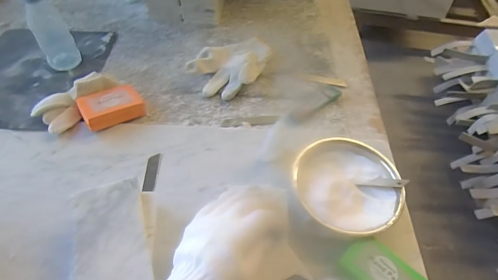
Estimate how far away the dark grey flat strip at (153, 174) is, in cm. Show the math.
Opposite edges: (156, 154), (148, 191)
Real size ~ 5.6 cm
Apparent size = sqrt((156 - 148)**2 + (191 - 154)**2) = 38 px
Focal length ~ 330 px
Distance from the camera = focal length * real size / apparent size = 330 * 5.6 / 38 = 48.6 cm
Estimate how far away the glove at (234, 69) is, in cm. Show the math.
Opposite edges: (203, 96), (268, 45)
Real size ~ 15.7 cm
Apparent size = sqrt((268 - 203)**2 + (96 - 45)**2) = 83 px
Distance from the camera = focal length * real size / apparent size = 330 * 15.7 / 83 = 62.4 cm
